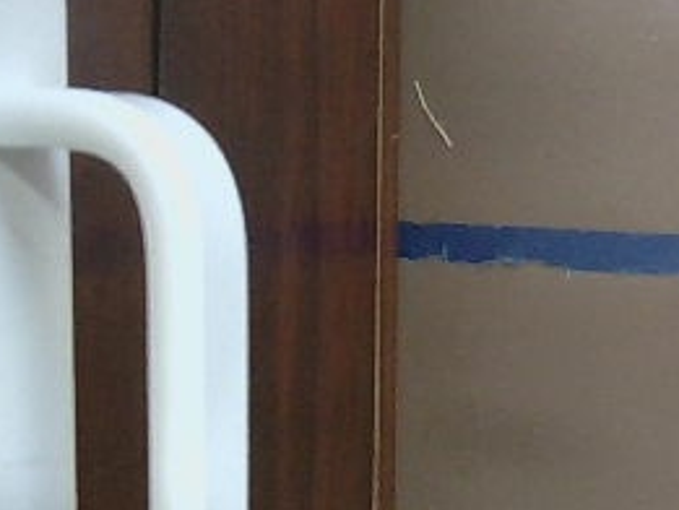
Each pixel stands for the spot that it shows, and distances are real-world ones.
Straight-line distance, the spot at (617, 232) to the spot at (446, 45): 6.2 cm.
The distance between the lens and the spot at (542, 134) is 28.8 cm.
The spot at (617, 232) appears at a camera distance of 28.3 cm.
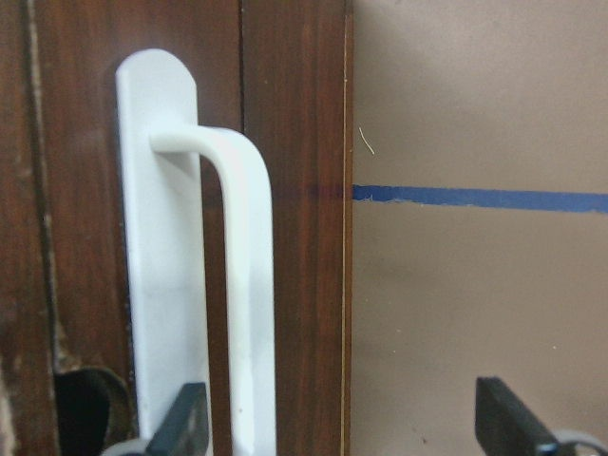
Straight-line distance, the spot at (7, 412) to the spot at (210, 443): 7.7 cm.
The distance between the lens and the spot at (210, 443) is 15.6 cm.
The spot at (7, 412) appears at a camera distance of 9.7 cm.
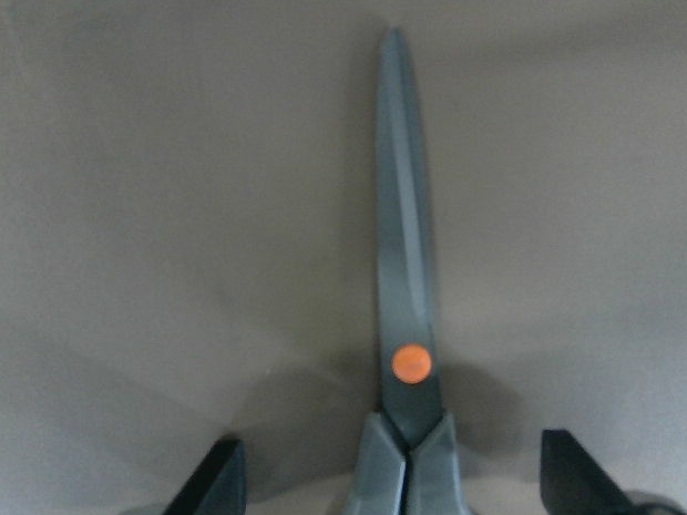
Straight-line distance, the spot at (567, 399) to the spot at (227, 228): 10.4 cm.
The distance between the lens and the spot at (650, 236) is 13.6 cm.
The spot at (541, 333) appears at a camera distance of 13.8 cm.
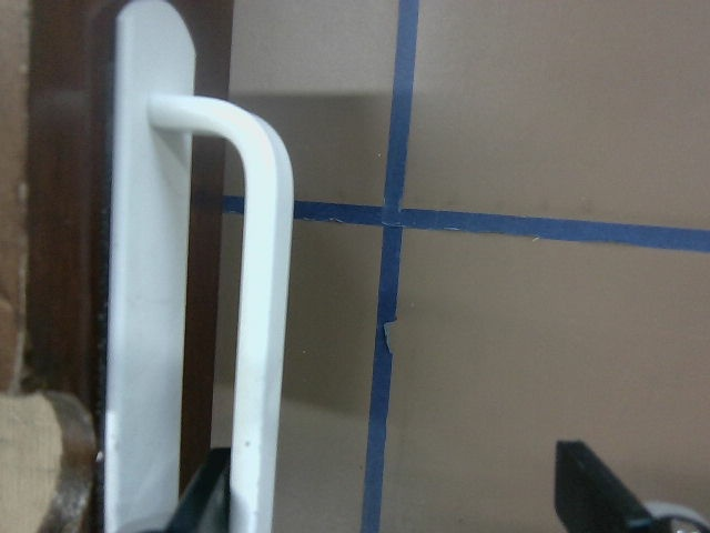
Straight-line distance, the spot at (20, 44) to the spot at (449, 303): 20.4 cm.
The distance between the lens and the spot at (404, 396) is 27.0 cm.
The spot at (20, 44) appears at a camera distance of 10.7 cm.
